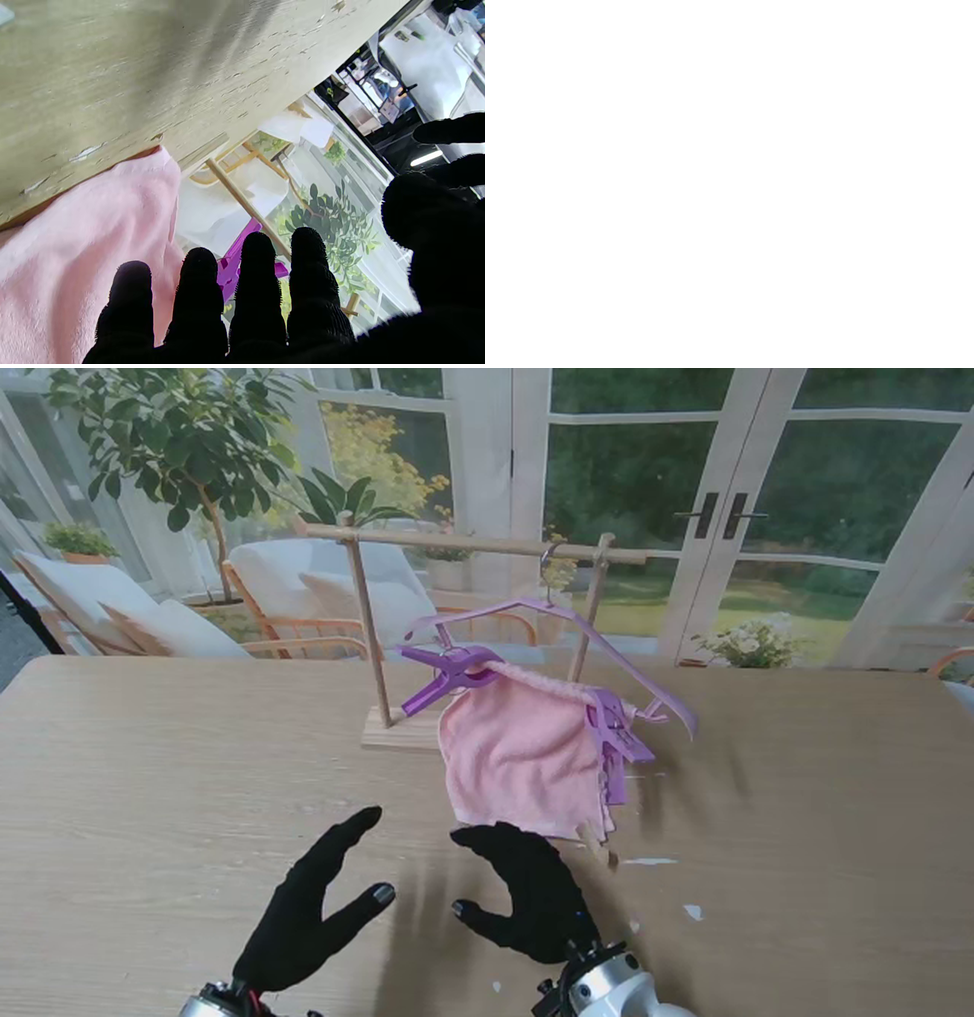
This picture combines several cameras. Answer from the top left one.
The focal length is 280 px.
**Question:** Tell me which of the spot at (279, 223) and the spot at (250, 51) is more distant from the lens.
**Answer:** spot at (279, 223)

**Question:** please estimate depth for the spot at (341, 188)
(in millimetres) Digits only.
**Answer:** 848

**Question:** is the spot at (45, 164) behind the spot at (317, 106) depth-wise
Yes or no?
**Answer:** No

**Question:** From where this photo was taken, how far away is the spot at (440, 20) (millimetres)? Digits only.
**Answer:** 1676

